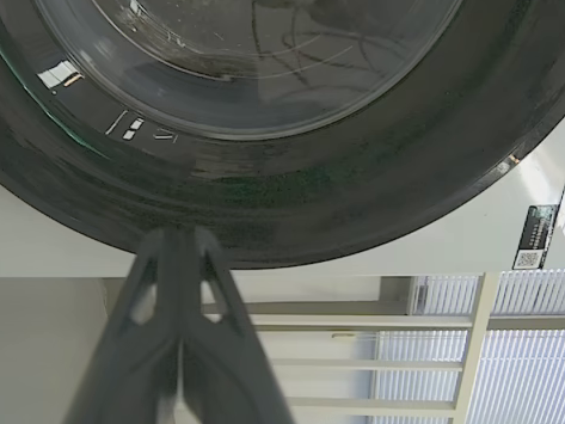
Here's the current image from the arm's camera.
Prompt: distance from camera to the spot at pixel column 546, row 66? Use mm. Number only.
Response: 351

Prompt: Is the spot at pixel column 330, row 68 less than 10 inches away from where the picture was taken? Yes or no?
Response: No.

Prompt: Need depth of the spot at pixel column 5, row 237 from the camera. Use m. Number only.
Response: 0.459

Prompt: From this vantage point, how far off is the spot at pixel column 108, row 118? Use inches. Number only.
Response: 14.7

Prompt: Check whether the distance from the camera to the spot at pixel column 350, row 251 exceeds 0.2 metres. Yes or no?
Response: Yes.

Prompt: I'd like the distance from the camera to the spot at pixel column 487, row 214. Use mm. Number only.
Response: 444

